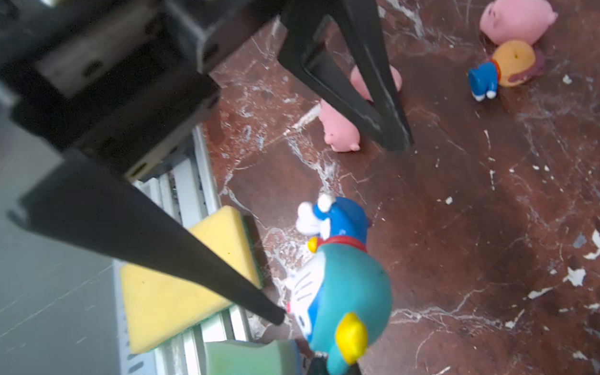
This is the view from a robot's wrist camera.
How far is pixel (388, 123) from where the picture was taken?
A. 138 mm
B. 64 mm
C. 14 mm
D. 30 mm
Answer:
A
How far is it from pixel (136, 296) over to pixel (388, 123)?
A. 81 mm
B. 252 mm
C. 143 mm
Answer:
B
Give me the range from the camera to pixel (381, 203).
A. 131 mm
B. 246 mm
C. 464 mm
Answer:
B
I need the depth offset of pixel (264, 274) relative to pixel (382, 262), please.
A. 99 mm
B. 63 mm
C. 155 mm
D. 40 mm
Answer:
D
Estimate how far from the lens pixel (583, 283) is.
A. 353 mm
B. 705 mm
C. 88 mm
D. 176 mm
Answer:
D
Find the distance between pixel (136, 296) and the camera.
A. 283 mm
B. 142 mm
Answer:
A
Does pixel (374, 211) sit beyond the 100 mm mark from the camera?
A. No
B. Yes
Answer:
B
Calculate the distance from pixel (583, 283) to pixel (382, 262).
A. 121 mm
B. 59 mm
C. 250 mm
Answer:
A
